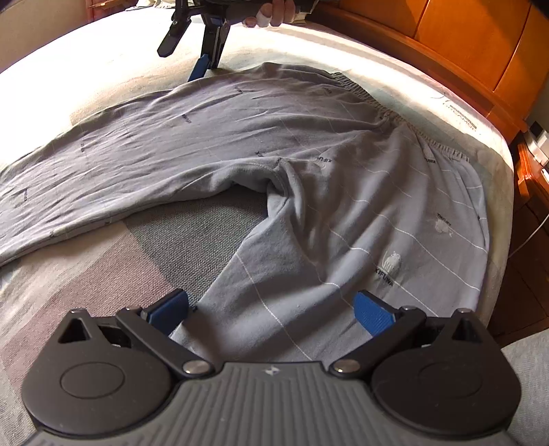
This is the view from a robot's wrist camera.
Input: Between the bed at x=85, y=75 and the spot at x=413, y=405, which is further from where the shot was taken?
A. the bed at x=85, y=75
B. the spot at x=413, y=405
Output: A.
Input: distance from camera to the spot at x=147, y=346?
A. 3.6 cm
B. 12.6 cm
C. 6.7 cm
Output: C.
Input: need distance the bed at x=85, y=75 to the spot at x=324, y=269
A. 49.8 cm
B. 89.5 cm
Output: A.
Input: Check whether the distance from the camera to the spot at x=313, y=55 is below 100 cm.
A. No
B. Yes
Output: B.
